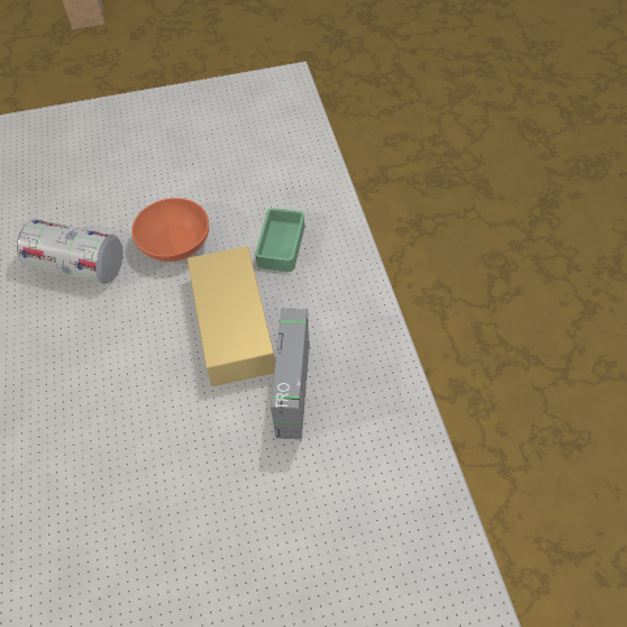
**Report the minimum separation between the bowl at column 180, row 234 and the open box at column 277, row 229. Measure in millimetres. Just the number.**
69

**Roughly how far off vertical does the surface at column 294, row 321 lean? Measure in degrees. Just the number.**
90

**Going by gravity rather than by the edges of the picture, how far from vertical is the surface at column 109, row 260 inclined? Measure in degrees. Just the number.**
0

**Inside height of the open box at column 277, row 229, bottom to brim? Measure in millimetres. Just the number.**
21

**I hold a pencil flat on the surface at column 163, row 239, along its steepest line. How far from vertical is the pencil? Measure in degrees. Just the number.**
89

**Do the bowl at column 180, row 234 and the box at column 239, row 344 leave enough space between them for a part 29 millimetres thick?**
no

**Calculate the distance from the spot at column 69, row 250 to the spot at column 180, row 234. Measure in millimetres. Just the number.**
154

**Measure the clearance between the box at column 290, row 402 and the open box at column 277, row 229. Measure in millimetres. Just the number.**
115

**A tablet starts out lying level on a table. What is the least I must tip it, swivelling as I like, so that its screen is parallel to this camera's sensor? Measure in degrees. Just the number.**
34

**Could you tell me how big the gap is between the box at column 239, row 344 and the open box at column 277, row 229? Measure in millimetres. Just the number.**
8

